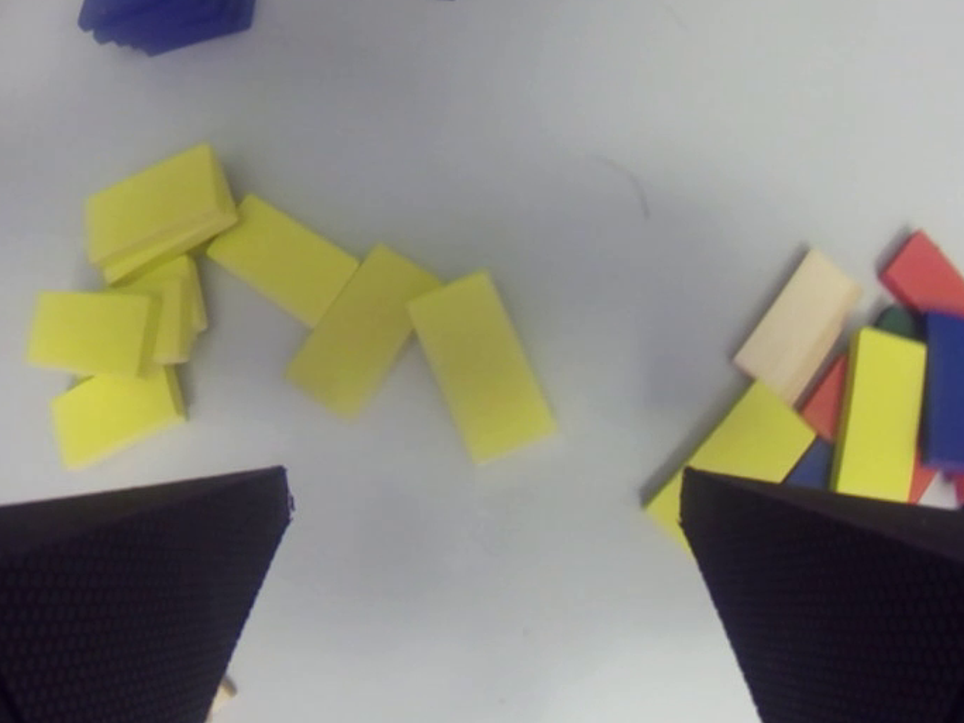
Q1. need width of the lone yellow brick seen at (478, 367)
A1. Around 21 mm

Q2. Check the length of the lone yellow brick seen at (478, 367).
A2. Around 42 mm

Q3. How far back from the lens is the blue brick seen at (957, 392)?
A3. Around 129 mm

